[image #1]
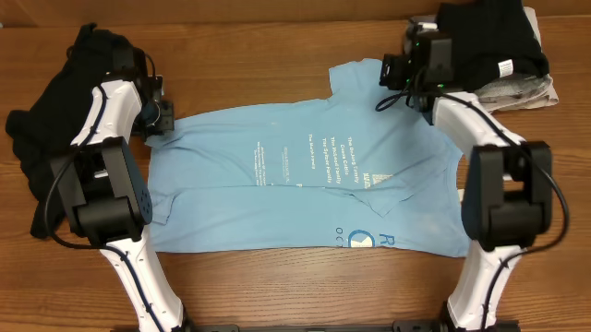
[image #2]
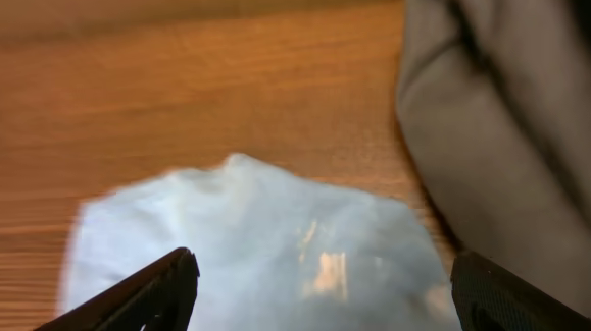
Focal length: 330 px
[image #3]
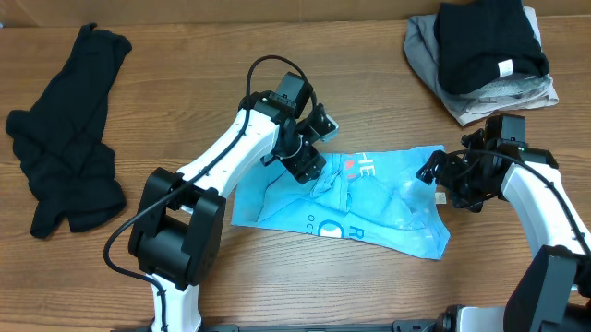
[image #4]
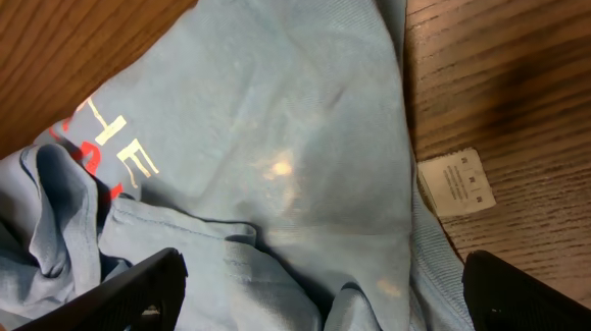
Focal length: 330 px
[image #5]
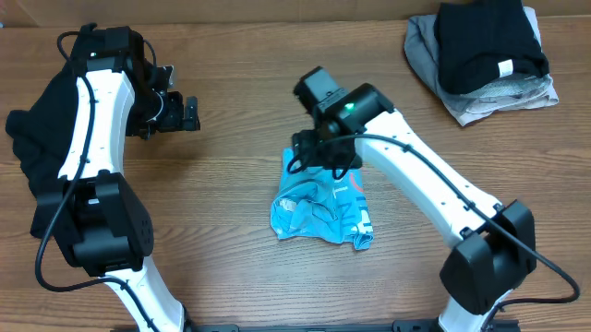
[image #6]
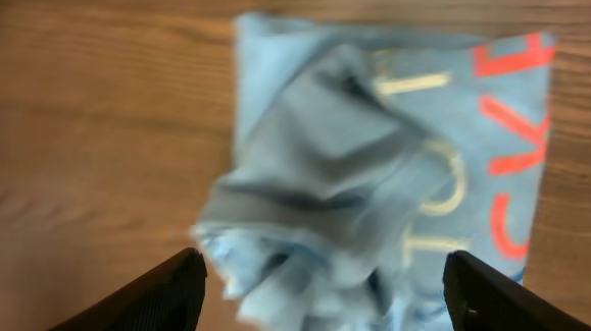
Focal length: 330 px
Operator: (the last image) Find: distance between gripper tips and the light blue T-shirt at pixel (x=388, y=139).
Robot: 9.9 cm
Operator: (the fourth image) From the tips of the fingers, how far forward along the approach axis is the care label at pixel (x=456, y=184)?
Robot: 4.6 cm
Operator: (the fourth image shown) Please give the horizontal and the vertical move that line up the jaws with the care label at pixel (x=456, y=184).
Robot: right 5.5 cm; up 0.0 cm
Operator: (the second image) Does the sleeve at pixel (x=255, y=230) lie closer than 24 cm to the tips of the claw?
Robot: yep
